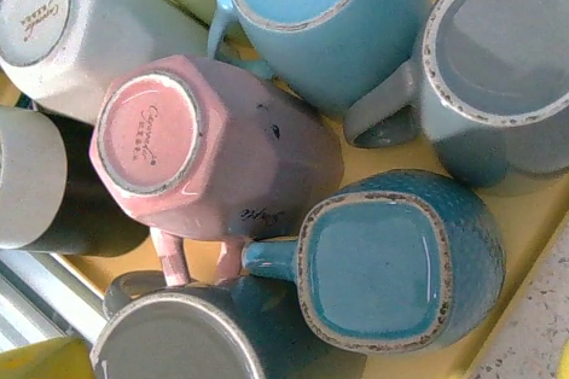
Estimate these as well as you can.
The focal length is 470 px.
Suppose a calibration error shifted a marker from the grey-blue ceramic mug @ x=511, y=80 to the teal mug @ x=395, y=258. In which direction is the shift, right or left?

Left.

Rejecting the object shown higher in the frame, which of the teal mug @ x=395, y=258 or the grey-blue ceramic mug @ x=511, y=80 would be chosen?

The teal mug.

To move the view from the grey-blue ceramic mug @ x=511, y=80 over to the teal mug @ x=395, y=258, should the frame pan right or left?

Left.

